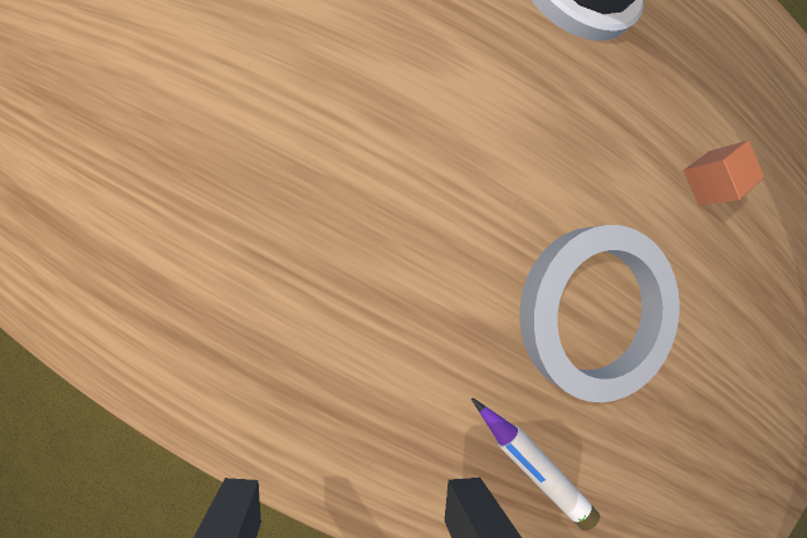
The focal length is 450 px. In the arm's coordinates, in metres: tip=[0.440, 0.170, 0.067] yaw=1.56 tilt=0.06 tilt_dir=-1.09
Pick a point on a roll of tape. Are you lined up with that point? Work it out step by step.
Roll of tape: at (651, 321)
Where the gripper would land: (357, 398)
Error right in the picture ≈ 0.186 m
Error up in the picture ≈ 0.048 m
Picture right, in the arm's axes = (cos(yaw), sin(yaw)) = (cos(1.56), sin(1.56)) = (0.011, 1.000)
Picture up, in the arm's axes = (-sin(yaw), cos(yaw)) = (-1.000, 0.011)
Move = error right * picture right + error up * picture up = 0.186 * (0.011, 1.000) + 0.048 * (-1.000, 0.011) = (-0.046, 0.187) m
New position = tip + move = (0.440, 0.170) + (-0.046, 0.187) = (0.394, 0.357) m
Length of the move = sqrt((-0.046)^2 + 0.187^2) = 0.193 m
Lined up (within 0.02 m)? 0.193 >= 0.02, so no
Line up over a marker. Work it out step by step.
Marker: at (539, 468)
Where the gripper would land: (357, 398)
Error right in the picture ≈ 0.113 m
Error up in the picture ≈ -0.042 m
Picture right, in the arm's axes = (cos(yaw), sin(yaw)) = (cos(1.56), sin(1.56)) = (0.011, 1.000)
Picture up, in the arm's axes = (-sin(yaw), cos(yaw)) = (-1.000, 0.011)
Move = error right * picture right + error up * picture up = 0.113 * (0.011, 1.000) + (-0.042) * (-1.000, 0.011) = (0.043, 0.113) m
New position = tip + move = (0.440, 0.170) + (0.043, 0.113) = (0.483, 0.283) m
Length of the move = sqrt(0.043^2 + 0.113^2) = 0.121 m
Lined up already (within 0.02 m)? 0.121 >= 0.02, so no
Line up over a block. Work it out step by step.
Block: at (724, 174)
Where the gripper would land: (357, 398)
Error right in the picture ≈ 0.228 m
Error up in the picture ≈ 0.143 m
Picture right, in the arm's axes = (cos(yaw), sin(yaw)) = (cos(1.56), sin(1.56)) = (0.011, 1.000)
Picture up, in the arm's axes = (-sin(yaw), cos(yaw)) = (-1.000, 0.011)
Move = error right * picture right + error up * picture up = 0.228 * (0.011, 1.000) + 0.143 * (-1.000, 0.011) = (-0.140, 0.230) m
New position = tip + move = (0.440, 0.170) + (-0.140, 0.230) = (0.300, 0.400) m
Length of the move = sqrt((-0.140)^2 + 0.230^2) = 0.269 m
Lined up already (within 0.02 m)? 0.269 >= 0.02, so no
